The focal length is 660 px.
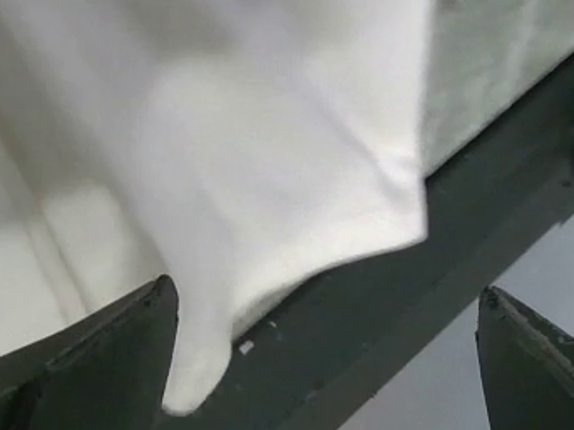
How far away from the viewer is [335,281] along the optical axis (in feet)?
0.87

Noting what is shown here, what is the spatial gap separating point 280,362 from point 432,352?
131 millimetres

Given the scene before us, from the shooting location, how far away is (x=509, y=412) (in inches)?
4.53

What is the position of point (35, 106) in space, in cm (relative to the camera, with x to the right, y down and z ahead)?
(-5.5, -2.4, 15.1)

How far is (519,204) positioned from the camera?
12.85 inches

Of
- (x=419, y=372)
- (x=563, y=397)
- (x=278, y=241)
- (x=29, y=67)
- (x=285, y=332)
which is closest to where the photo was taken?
(x=563, y=397)

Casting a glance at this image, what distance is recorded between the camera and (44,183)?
16.4 centimetres

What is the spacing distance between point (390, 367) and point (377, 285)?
76 mm

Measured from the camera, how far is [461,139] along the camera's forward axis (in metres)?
0.26

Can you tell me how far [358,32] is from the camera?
19.6 cm

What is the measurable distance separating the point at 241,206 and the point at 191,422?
0.329ft

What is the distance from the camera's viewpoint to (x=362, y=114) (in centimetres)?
21.8

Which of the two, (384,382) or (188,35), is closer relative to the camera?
(188,35)

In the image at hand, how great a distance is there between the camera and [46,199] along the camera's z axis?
16.7 centimetres

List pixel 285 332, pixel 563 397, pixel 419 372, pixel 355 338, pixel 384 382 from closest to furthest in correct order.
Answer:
pixel 563 397 → pixel 285 332 → pixel 355 338 → pixel 384 382 → pixel 419 372

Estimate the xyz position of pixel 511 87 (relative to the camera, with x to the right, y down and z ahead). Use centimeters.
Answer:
(9.3, -5.3, 26.3)

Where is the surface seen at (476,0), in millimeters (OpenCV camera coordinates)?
(65, -73, 219)

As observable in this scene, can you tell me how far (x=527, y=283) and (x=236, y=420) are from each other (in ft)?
0.72

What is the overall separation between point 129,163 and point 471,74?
13.5 centimetres

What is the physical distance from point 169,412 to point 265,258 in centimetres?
7.1

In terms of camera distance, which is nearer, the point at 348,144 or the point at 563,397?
the point at 563,397

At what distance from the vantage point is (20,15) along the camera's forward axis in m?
0.14

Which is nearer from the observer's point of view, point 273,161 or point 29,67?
point 29,67
